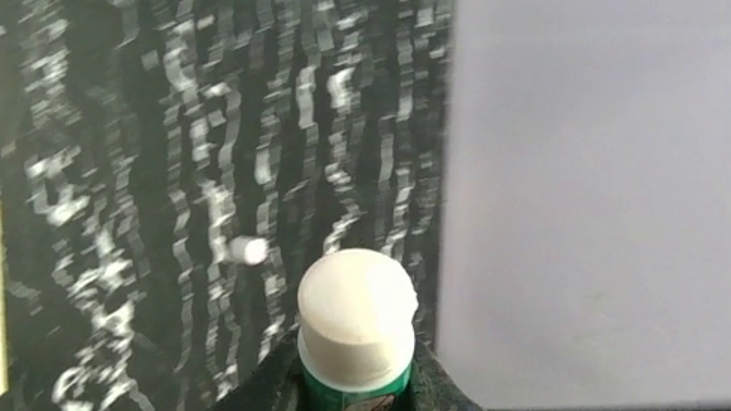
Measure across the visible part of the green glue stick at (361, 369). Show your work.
Physical size ≈ 1.7 cm
Endpoints: (304, 369), (410, 369)
Size in pixels = 410 - 304 = 106 px
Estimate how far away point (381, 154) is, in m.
0.690
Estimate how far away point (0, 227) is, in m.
0.357
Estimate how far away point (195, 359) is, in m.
0.496
